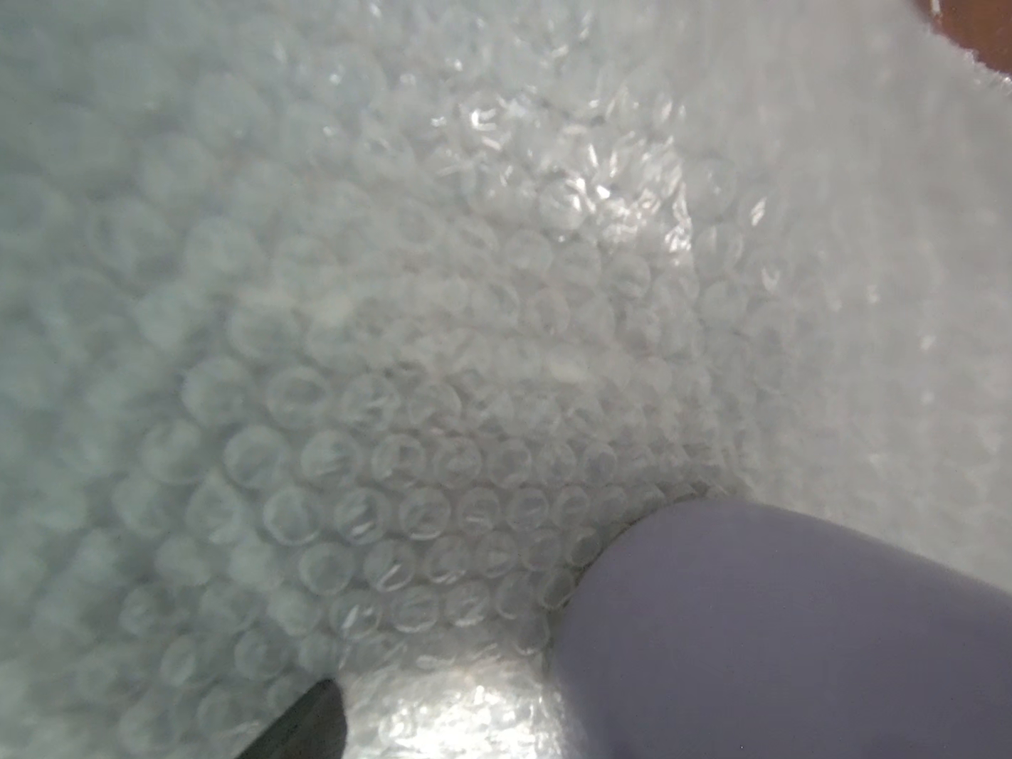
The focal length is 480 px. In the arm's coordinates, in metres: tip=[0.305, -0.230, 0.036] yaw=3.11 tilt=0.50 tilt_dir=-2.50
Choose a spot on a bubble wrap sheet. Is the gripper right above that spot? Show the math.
Bubble wrap sheet: pixel (352, 294)
Going straight down, the gripper lands at: (533, 647)
Error right in the picture ≈ -0.033 m
Error up in the picture ≈ 0.073 m
Picture right, in the arm's axes = (cos(yaw), sin(yaw)) = (cos(3.11), sin(3.11)) = (-1.000, 0.032)
Picture up, in the arm's axes = (-sin(yaw), cos(yaw)) = (-0.032, -1.000)
Move = error right × picture right + error up × picture up = -0.033 × (-1.000, 0.032) + 0.073 × (-0.032, -1.000) = (0.031, -0.074) m
Target = tip + move = (0.305, -0.230) + (0.031, -0.074) = (0.336, -0.304) m
Distance to move = √(0.031² + (-0.074)²) = 0.080 m
Lined up (within 0.02 m)? 0.080 ≥ 0.02, so no
